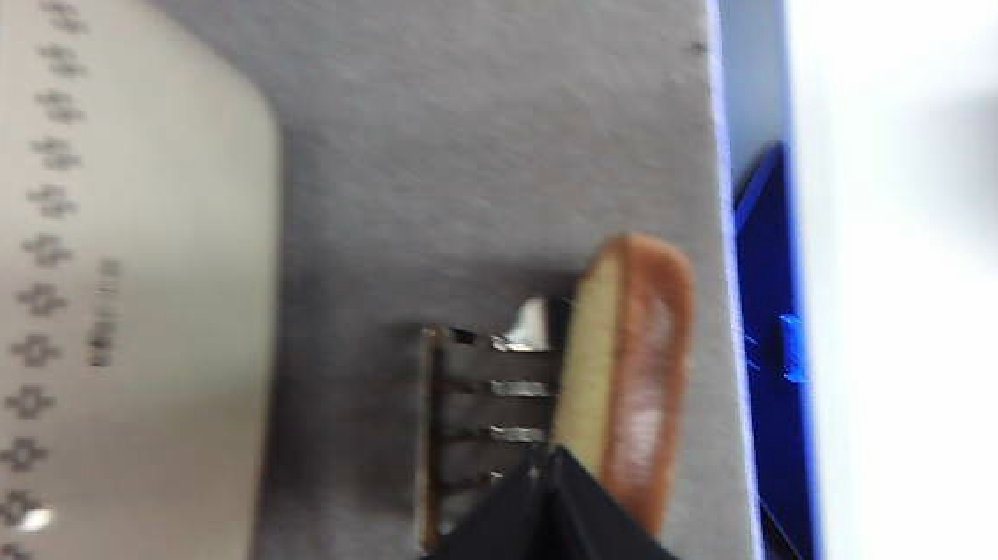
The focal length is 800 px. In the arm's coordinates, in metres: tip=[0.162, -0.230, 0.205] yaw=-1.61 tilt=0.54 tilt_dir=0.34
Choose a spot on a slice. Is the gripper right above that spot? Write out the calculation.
Slice: at (617, 414)
Where the gripper would land: (604, 457)
Offset right in the image ≈ 0.004 m
Offset up in the image ≈ 0.011 m
Image right, in the arm's axes = (cos(yaw), sin(yaw)) = (cos(-1.61), sin(-1.61)) = (-0.039, -0.999)
Image up, in the arm's axes = (-sin(yaw), cos(yaw)) = (0.999, -0.039)
Move = offset right × image right + offset up × image up = 0.004 × (-0.039, -0.999) + 0.011 × (0.999, -0.039) = (0.011, -0.004) m
Target = tip + move = (0.162, -0.230) + (0.011, -0.004) = (0.173, -0.234) m
Length of the move = √(0.011² + (-0.004)²) = 0.012 m
Lined up (within 0.02 m)? 0.012 < 0.02, so yes
